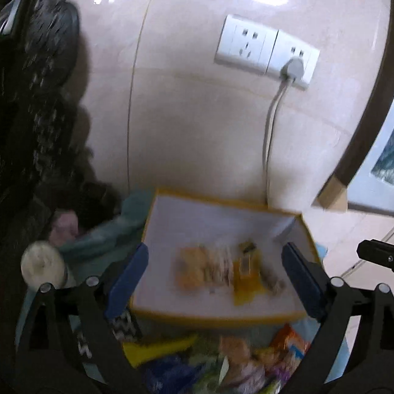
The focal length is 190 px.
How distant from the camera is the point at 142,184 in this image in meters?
0.40

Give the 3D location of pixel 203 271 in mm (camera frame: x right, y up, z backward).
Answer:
(11, -143, -339)

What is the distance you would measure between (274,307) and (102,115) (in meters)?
0.50

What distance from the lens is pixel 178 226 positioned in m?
0.41

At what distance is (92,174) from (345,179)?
23.01 inches

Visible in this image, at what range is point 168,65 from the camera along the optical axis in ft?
0.79

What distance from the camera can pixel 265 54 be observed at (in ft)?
0.70

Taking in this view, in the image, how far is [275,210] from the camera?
0.37 metres

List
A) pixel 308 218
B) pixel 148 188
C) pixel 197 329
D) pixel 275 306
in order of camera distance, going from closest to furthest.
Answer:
1. pixel 197 329
2. pixel 275 306
3. pixel 148 188
4. pixel 308 218

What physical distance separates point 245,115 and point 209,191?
0.603ft

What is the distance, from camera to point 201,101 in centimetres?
28.1

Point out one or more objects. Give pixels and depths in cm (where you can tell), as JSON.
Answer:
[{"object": "yellow packet", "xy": [246, 277], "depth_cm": 33.1}, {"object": "pale striped packet", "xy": [220, 265], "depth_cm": 34.6}, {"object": "orange packet", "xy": [191, 268], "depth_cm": 33.2}, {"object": "brownish packet", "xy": [273, 282], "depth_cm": 34.0}, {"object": "yellow-rimmed box", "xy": [214, 317]}, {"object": "tiled wall", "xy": [184, 136], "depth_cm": 32.5}]

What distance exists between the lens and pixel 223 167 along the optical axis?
36.9cm

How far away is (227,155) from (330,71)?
0.879 ft

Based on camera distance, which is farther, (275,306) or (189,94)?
(275,306)

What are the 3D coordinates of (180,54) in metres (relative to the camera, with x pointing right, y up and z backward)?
(-0.031, 0.220, -0.226)

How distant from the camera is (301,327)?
0.28 metres

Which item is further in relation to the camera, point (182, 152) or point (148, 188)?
point (148, 188)
